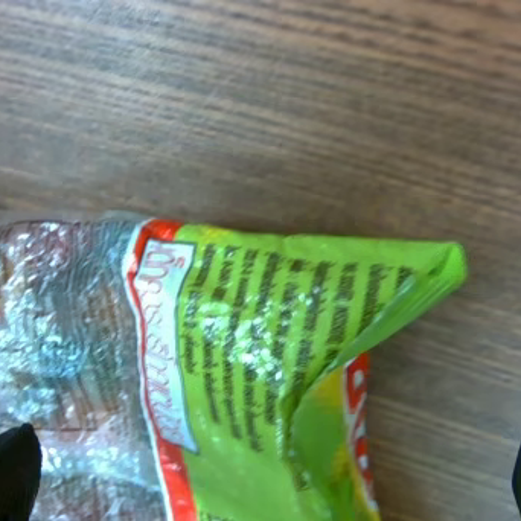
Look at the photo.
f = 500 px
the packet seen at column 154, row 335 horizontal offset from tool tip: left: 3 cm
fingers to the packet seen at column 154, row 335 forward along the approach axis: 2 cm
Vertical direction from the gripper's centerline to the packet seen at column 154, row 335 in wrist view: up
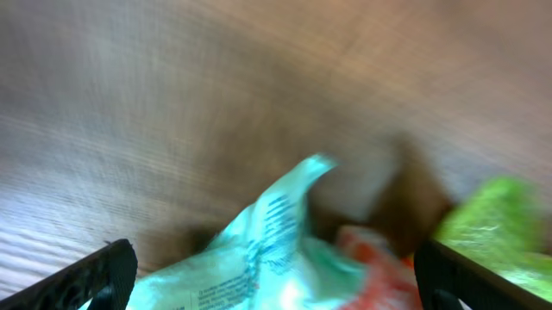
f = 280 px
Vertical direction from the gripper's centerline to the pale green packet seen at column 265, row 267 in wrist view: down
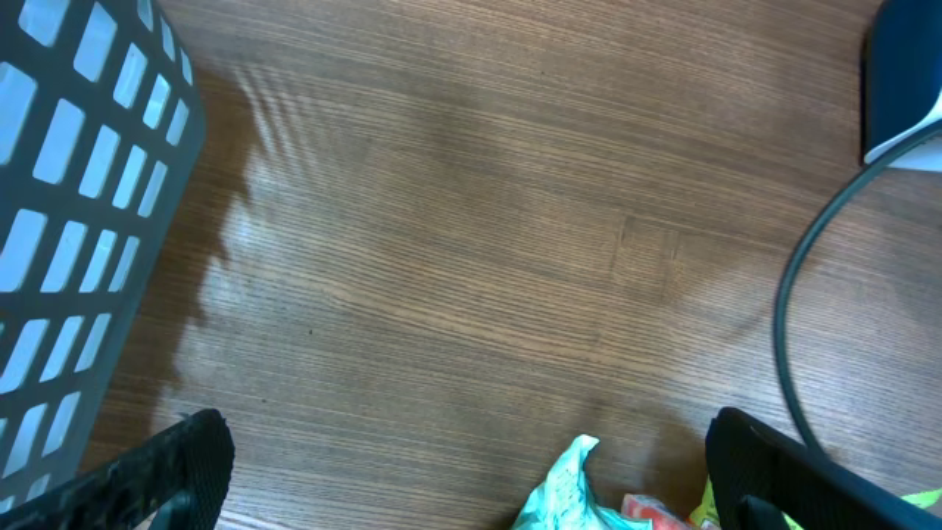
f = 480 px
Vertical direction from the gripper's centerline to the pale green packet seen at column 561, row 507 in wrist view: down
